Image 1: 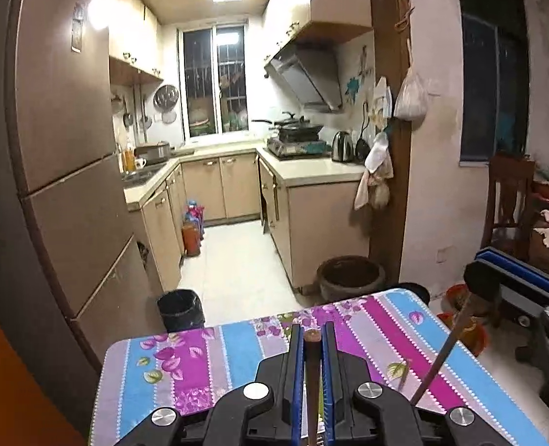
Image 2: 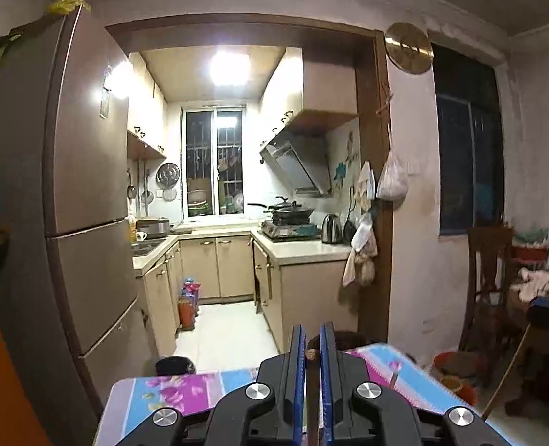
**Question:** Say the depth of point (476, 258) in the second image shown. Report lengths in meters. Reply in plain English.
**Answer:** From the lens, point (476, 258) in the second image shown is about 1.67 m away.

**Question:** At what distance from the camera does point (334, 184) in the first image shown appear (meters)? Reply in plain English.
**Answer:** Point (334, 184) in the first image shown appears at a camera distance of 1.64 m.

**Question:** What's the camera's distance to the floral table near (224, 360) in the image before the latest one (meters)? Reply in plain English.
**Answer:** The depth of the floral table near (224, 360) in the image before the latest one is 0.56 m.

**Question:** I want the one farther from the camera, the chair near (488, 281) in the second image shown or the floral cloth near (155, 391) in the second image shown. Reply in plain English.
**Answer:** Of the chair near (488, 281) in the second image shown and the floral cloth near (155, 391) in the second image shown, the one farther from the camera is the chair.

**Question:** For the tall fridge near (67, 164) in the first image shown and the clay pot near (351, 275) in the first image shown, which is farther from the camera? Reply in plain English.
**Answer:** Depth comparison of the tall fridge near (67, 164) in the first image shown and the clay pot near (351, 275) in the first image shown: the farther is the clay pot.

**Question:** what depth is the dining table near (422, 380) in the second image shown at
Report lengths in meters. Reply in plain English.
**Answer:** The picture puts the dining table near (422, 380) in the second image shown at a depth of 0.58 m.

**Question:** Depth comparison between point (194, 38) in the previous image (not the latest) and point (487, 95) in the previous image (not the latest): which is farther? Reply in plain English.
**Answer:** Comparing how far point (194, 38) in the previous image (not the latest) and point (487, 95) in the previous image (not the latest) are from the camera, the farther is point (194, 38) in the previous image (not the latest).

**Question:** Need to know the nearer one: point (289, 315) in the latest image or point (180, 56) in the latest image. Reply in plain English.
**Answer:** The nearer to the camera, of point (289, 315) in the latest image and point (180, 56) in the latest image, is point (289, 315) in the latest image.

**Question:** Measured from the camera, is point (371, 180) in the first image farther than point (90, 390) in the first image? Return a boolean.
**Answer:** true

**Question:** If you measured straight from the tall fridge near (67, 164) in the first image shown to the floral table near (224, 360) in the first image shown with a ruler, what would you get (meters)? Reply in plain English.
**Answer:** Taking depth into account, the tall fridge near (67, 164) in the first image shown and the floral table near (224, 360) in the first image shown are 0.67 m apart.

